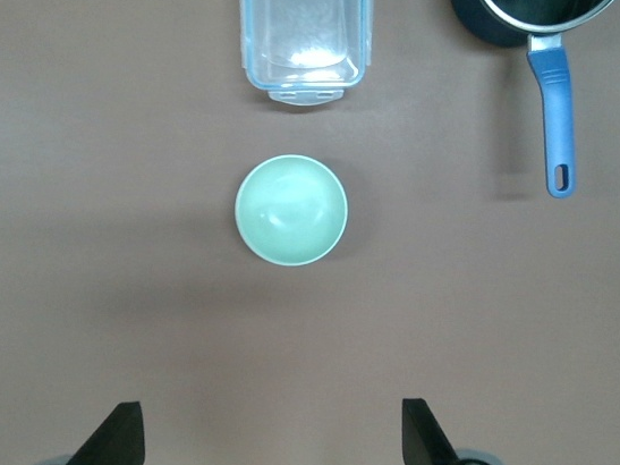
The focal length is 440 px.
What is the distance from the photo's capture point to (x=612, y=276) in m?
0.591

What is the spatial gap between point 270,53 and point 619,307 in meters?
0.566

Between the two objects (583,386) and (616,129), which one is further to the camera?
(583,386)

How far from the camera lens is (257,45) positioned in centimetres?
48.9

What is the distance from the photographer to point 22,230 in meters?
0.578

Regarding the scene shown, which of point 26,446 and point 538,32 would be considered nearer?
point 538,32

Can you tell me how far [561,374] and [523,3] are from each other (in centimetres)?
48.1

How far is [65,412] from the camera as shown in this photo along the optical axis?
619 millimetres

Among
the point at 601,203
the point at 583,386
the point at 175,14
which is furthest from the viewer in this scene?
the point at 583,386

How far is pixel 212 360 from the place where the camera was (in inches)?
23.87

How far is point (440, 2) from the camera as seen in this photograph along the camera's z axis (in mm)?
537

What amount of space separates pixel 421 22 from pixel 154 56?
329 millimetres

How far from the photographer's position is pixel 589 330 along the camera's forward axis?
1.978 feet

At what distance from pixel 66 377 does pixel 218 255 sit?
11.32 inches

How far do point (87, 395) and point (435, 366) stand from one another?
0.499 meters

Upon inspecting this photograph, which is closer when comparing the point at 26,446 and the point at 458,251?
the point at 458,251

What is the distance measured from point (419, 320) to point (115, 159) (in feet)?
1.502

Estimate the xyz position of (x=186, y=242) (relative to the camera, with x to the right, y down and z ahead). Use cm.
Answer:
(-16.5, 1.3, 58.3)

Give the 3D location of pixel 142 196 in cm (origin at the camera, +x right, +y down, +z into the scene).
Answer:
(-22.1, -4.7, 57.3)

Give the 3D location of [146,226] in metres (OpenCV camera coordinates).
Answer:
(-0.217, -0.008, 0.579)

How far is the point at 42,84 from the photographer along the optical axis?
0.549 metres

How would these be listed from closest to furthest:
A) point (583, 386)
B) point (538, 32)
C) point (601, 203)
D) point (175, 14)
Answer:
point (538, 32), point (175, 14), point (601, 203), point (583, 386)

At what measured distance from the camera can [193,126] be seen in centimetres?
55.9
